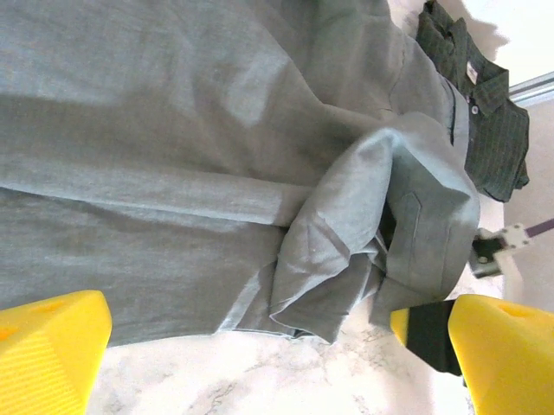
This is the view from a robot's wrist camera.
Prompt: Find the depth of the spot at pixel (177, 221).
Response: From the lens, the spot at pixel (177, 221) is about 23.7cm away.

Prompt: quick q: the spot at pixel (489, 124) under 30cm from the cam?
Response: No.

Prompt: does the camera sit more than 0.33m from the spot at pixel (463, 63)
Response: Yes.

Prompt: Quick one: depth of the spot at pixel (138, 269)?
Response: The estimated depth of the spot at pixel (138, 269) from the camera is 21.8cm.

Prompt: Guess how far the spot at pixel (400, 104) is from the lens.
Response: The z-distance from the camera to the spot at pixel (400, 104) is 39.5cm.

